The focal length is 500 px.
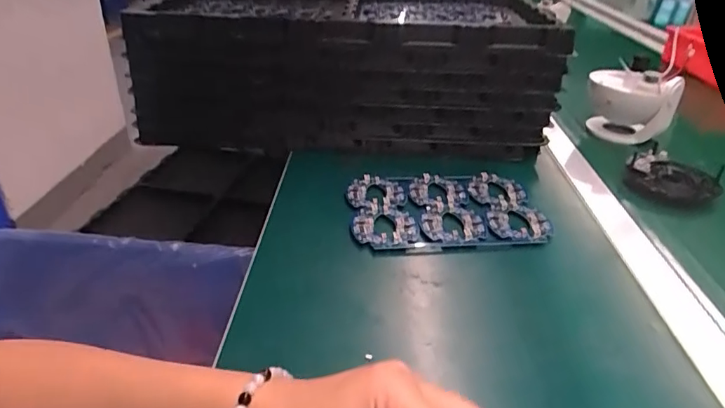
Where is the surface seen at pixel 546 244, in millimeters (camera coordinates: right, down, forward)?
(184, 40, 495)

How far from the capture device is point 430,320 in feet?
1.317

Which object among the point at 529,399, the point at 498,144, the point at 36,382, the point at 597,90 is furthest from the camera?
the point at 597,90

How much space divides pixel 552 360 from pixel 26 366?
0.341 meters

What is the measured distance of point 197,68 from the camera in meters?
0.582

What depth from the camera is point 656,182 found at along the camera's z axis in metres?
0.603

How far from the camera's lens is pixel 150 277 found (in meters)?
0.727

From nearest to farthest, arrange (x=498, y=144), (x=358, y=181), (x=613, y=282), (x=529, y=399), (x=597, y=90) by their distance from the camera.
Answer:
(x=529, y=399) → (x=613, y=282) → (x=358, y=181) → (x=498, y=144) → (x=597, y=90)

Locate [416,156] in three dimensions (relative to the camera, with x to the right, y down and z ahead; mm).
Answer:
(73, -64, 669)

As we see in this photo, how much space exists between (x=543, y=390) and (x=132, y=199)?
1.311 meters

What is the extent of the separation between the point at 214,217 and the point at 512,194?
0.944m

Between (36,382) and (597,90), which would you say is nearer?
(36,382)

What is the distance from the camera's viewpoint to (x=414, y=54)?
0.605 meters

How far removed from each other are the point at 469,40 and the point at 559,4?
0.898 metres

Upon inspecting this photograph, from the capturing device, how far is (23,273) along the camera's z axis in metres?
0.753

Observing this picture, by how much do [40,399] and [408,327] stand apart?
0.245m

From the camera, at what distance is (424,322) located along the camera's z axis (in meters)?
0.400

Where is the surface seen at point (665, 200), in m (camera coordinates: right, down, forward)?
(0.363, -0.004, 0.595)

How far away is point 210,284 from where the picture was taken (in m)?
0.711

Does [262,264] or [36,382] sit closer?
[36,382]

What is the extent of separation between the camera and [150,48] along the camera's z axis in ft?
1.972

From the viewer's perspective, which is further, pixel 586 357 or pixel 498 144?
pixel 498 144

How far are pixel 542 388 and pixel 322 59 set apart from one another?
1.432 ft
